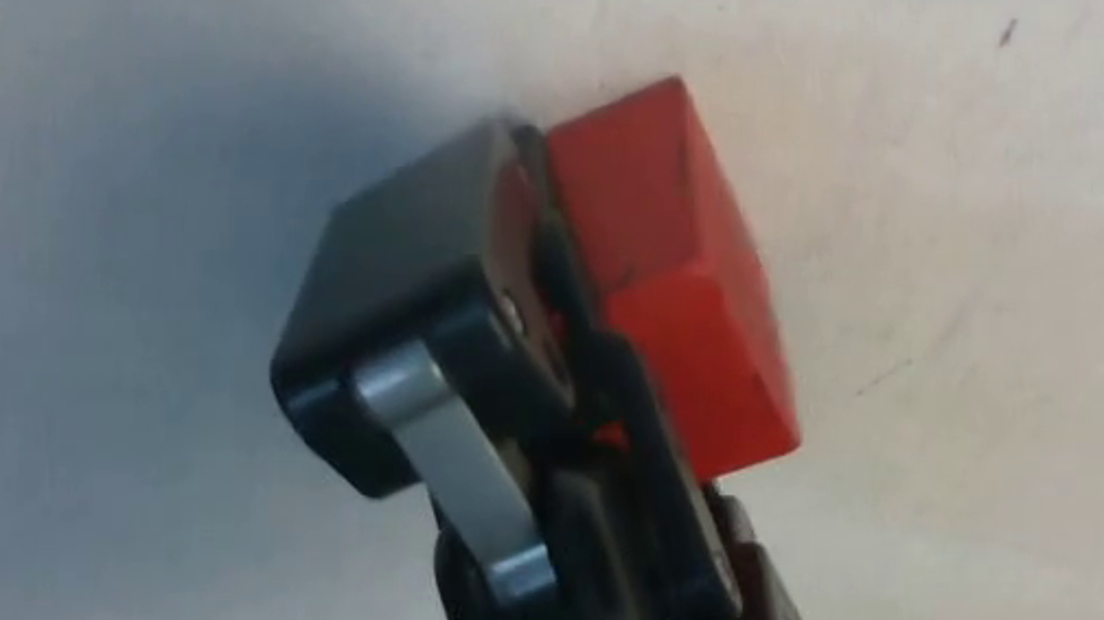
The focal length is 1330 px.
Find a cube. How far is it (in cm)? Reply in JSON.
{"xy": [671, 266], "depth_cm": 20.3}
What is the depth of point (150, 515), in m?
0.333
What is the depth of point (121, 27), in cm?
22.7
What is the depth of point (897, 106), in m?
0.238
